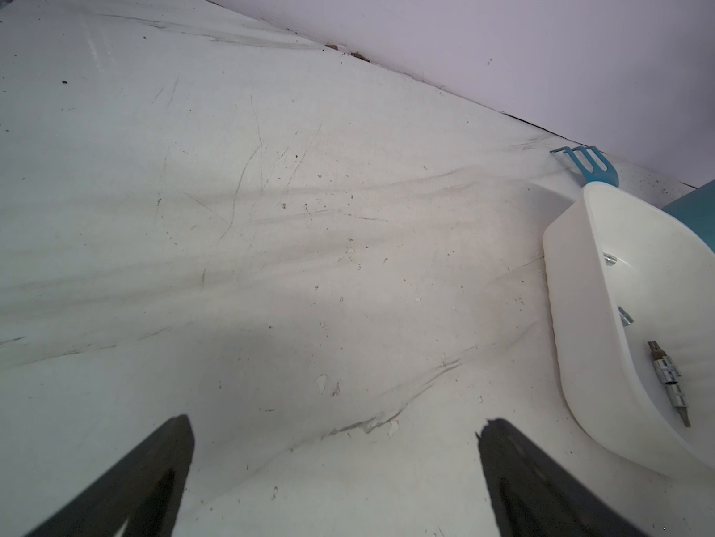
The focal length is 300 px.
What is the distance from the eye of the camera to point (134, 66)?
283mm

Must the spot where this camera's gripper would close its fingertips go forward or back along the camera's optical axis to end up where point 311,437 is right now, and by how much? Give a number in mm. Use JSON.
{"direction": "forward", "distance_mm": 91}

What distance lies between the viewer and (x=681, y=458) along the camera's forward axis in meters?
0.200

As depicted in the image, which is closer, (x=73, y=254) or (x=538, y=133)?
(x=73, y=254)

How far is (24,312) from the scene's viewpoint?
0.165 m

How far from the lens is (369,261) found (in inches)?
10.43

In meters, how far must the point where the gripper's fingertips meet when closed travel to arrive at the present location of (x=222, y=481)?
0.112

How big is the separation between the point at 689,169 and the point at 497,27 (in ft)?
1.472

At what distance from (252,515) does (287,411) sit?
5.0 cm

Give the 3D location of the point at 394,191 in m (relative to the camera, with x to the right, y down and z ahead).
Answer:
(0.038, -0.075, 0.318)

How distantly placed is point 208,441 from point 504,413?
8.22 inches

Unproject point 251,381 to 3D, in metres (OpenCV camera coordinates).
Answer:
(-0.068, 0.067, 0.190)

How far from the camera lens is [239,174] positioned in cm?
26.3

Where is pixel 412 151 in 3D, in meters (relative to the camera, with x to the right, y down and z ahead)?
(0.064, -0.130, 0.361)

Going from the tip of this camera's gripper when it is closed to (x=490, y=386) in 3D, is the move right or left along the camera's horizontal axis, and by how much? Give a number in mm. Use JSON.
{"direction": "right", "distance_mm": 110}

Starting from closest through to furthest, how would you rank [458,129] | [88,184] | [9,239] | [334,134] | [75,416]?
[75,416] < [9,239] < [88,184] < [334,134] < [458,129]

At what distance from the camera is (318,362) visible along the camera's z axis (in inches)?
8.23

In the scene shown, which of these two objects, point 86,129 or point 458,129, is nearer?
point 86,129

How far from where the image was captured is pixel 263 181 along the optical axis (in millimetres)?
269

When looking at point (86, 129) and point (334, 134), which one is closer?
point (86, 129)

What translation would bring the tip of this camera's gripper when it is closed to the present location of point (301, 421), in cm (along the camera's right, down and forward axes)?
(-3.0, 4.1, 9.3)

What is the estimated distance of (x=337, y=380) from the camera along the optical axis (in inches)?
8.18

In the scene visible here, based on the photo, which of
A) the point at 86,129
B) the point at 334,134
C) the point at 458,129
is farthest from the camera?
the point at 458,129

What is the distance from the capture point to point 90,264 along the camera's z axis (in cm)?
18.9

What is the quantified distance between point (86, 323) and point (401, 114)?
37.7 centimetres

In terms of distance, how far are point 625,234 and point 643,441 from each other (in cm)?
23.7

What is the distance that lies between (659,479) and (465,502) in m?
0.183
